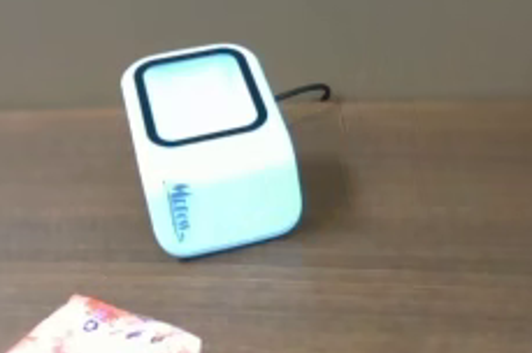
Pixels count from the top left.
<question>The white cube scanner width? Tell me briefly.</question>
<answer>The estimated width of the white cube scanner is 8.7 cm.</answer>
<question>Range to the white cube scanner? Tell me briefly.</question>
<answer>From the viewpoint of this photo, the white cube scanner is 43.2 cm away.</answer>
